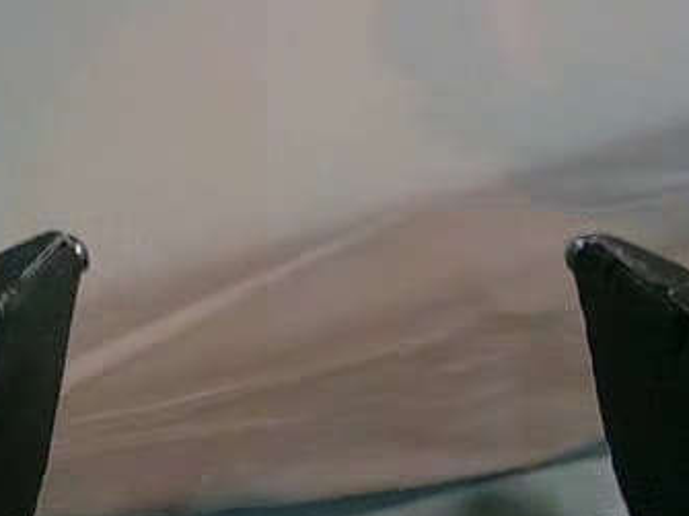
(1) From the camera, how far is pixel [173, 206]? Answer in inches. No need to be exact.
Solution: 10 in.
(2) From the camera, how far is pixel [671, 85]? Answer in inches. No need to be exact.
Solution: 9 in.
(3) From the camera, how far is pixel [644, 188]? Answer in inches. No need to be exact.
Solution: 9 in.
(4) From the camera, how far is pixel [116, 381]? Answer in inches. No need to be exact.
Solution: 10 in.
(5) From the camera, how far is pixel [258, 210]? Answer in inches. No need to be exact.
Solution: 10 in.
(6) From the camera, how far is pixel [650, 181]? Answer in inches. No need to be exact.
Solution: 9 in.
